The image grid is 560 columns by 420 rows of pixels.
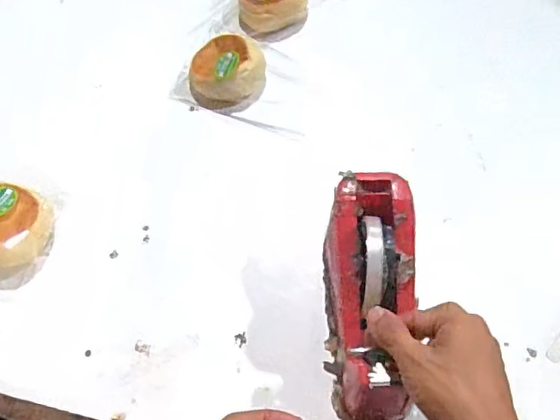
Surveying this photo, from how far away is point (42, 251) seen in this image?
528 mm

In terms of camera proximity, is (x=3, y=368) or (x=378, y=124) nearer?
(x=3, y=368)

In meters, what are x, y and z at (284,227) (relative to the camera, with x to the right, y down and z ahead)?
(0.005, 0.018, 0.548)

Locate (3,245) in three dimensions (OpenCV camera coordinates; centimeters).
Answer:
(-27.6, 3.6, 50.8)

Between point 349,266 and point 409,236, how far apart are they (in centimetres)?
5.9

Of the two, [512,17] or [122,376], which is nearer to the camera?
[122,376]

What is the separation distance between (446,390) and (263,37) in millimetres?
484

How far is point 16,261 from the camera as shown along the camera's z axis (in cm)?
51.4

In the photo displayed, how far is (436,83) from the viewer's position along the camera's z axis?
657mm

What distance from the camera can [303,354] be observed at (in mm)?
489

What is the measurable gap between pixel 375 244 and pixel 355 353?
0.321 ft

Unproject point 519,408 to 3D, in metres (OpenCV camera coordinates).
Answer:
(0.218, 0.181, 0.467)

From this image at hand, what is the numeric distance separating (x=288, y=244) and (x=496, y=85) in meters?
0.353

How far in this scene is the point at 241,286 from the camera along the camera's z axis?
20.42 inches

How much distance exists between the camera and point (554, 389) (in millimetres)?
469

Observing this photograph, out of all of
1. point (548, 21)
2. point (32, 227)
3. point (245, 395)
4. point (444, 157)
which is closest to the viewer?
point (245, 395)

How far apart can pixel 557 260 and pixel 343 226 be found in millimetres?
252

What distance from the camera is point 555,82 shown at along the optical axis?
645 mm

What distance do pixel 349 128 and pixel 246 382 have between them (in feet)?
1.043

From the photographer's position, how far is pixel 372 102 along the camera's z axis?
639 millimetres

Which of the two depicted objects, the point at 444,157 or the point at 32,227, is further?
the point at 444,157

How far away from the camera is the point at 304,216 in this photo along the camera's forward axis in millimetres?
551

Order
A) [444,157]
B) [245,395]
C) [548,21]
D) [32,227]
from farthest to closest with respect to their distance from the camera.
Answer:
[548,21], [444,157], [32,227], [245,395]
